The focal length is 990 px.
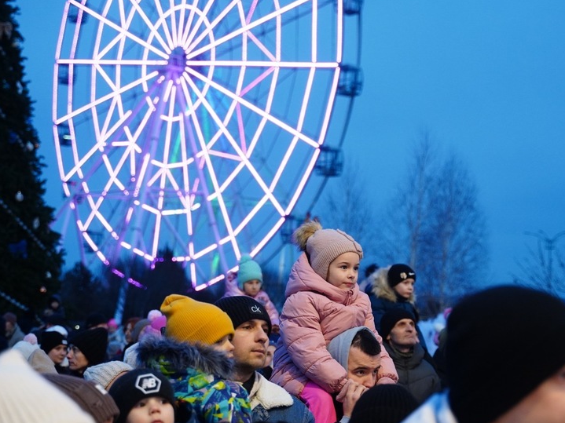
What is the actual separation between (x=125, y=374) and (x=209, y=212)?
506 inches

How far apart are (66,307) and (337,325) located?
11120 millimetres

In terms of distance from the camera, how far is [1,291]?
50.7ft

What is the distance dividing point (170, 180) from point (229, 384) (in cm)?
1359

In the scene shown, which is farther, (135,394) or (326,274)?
(326,274)

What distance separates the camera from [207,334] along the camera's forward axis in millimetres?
4954

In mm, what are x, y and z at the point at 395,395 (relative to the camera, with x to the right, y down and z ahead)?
(440, 715, 3859)

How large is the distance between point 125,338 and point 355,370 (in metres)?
8.59

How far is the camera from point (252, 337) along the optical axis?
5367 mm

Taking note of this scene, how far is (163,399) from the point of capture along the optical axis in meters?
4.01

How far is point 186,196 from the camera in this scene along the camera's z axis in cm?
1754

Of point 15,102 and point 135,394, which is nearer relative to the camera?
point 135,394

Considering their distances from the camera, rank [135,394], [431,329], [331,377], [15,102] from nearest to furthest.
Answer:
[135,394]
[331,377]
[431,329]
[15,102]

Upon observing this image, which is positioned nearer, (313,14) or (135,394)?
(135,394)

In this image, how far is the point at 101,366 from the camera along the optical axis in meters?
5.17

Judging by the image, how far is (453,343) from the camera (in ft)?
7.55

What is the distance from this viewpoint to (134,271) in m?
25.7

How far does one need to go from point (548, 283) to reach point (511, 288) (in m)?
16.7

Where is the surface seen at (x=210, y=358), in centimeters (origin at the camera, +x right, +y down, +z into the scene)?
(-33, 68, 462)

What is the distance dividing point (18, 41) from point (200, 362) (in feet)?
43.2

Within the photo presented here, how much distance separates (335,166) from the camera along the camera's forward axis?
1558cm

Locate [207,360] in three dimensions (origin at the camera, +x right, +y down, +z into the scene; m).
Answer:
(-0.35, 0.69, 4.60)

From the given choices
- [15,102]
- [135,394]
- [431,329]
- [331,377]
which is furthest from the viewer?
[15,102]
